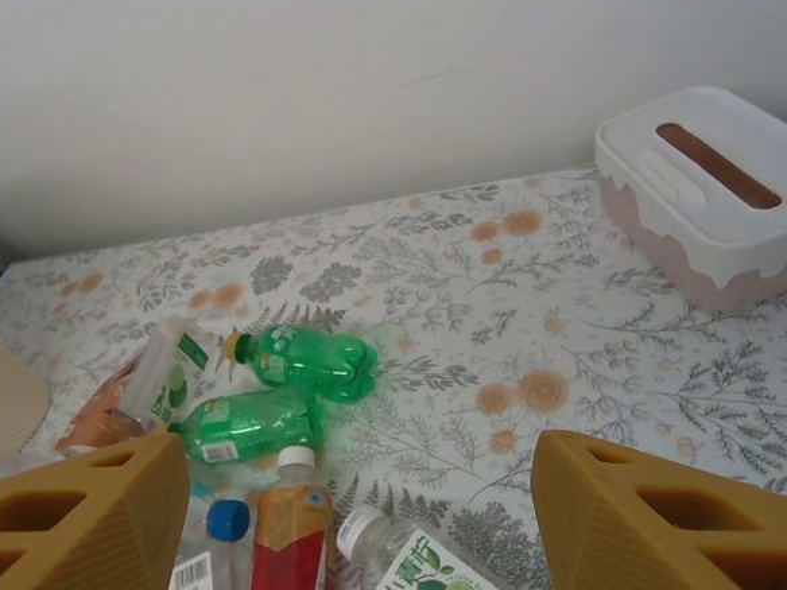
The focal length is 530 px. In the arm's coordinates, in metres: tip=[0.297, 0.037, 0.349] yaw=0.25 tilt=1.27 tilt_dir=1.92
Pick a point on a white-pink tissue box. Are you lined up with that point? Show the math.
White-pink tissue box: pixel (700, 193)
Going straight down, the gripper lands: below the image
Gap right in the image: about 0.202 m
Gap up in the image: about 0.288 m
Image right, in the arm's axes = (cos(yaw), sin(yaw)) = (cos(0.25), sin(0.25)) = (0.969, 0.247)
Image up, in the arm's axes = (-sin(yaw), cos(yaw)) = (-0.247, 0.969)
Move = gap right * image right + gap up * image up = 0.202 * (0.969, 0.247) + 0.288 * (-0.247, 0.969) = (0.125, 0.329) m
New position = tip + move = (0.297, 0.037) + (0.125, 0.329) = (0.422, 0.366) m
Distance to move = sqrt(0.125^2 + 0.329^2) = 0.352 m
Lined up (within 0.02 m)? 0.352 >= 0.02, so no
